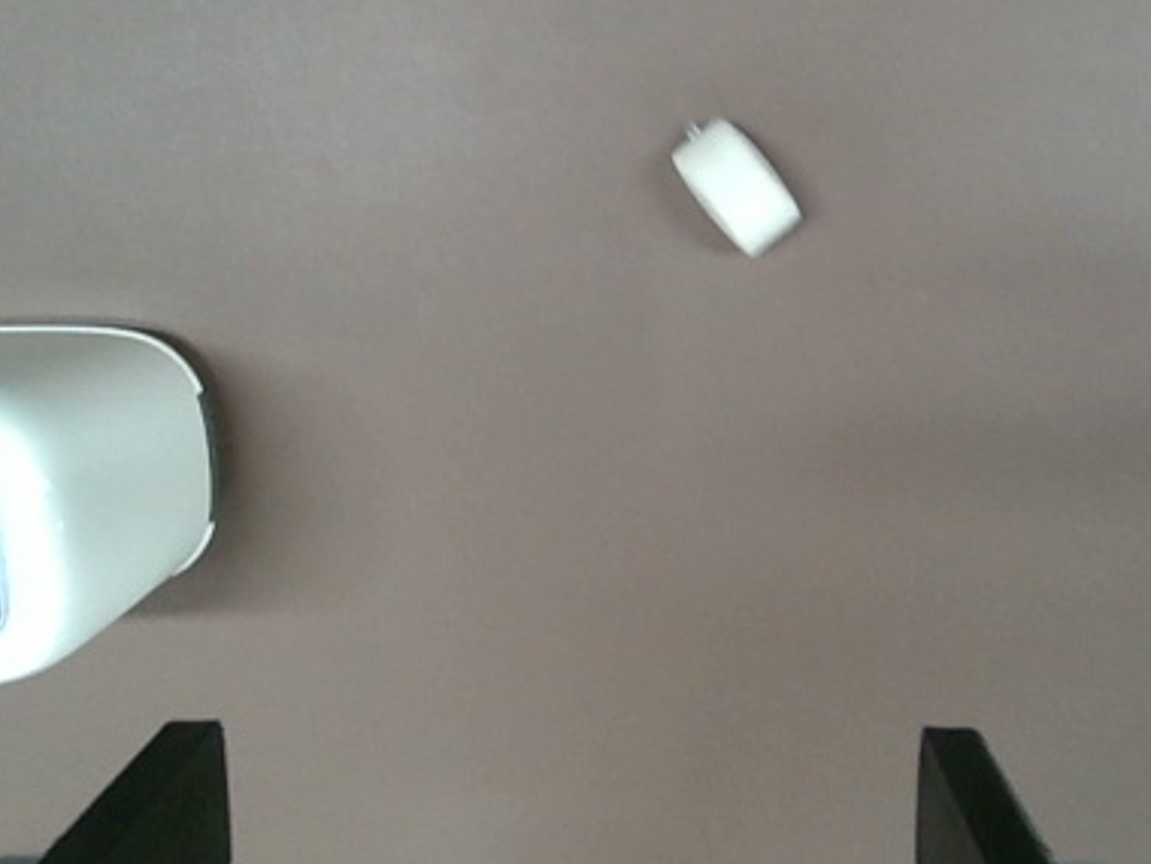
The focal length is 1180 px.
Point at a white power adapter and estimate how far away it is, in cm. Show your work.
Location: (734, 183)
Endpoints: (691, 126), (777, 240)
Apparent span = √((777 − 691)² + (240 − 126)²) = 143 px
Physical span ≈ 6.9 cm
Depth = focal length × physical span ÷ apparent span = 1180 × 6.9 ÷ 143 = 56.9 cm
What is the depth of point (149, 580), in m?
0.557
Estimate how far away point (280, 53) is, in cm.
58.7
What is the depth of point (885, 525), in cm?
62.0
